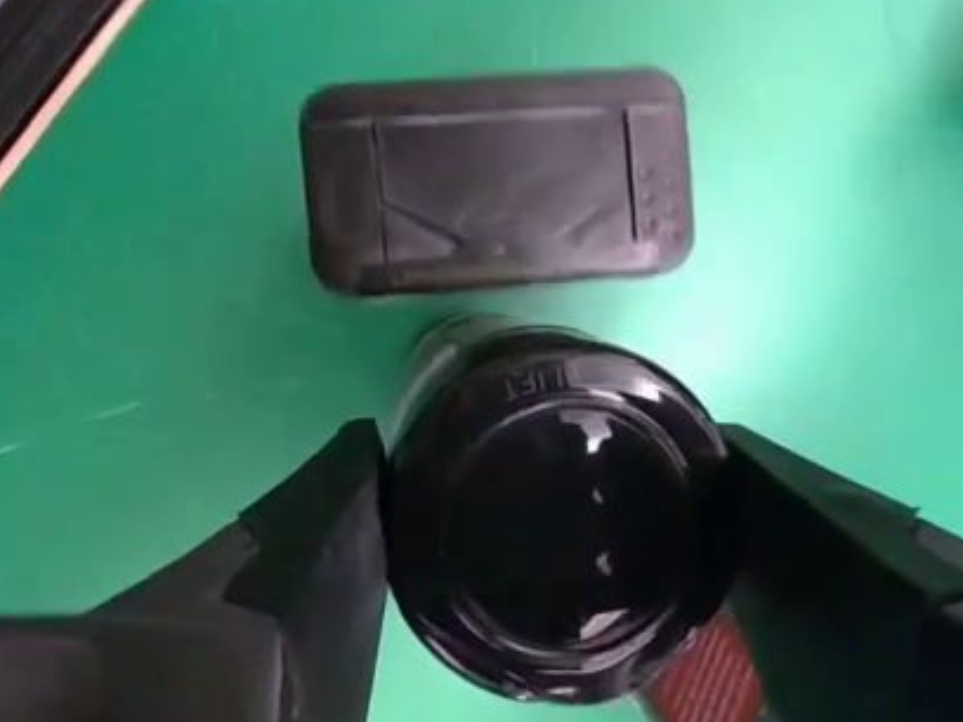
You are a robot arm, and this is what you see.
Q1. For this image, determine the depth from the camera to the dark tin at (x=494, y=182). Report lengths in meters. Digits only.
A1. 0.105

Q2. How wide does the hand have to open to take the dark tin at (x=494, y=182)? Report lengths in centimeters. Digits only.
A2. 2.9

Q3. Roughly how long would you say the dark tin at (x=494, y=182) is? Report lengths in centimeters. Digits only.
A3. 5.4

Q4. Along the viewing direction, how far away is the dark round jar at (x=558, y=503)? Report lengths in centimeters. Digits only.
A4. 9.1

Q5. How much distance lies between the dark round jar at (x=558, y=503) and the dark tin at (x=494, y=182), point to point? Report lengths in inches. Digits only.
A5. 1.7

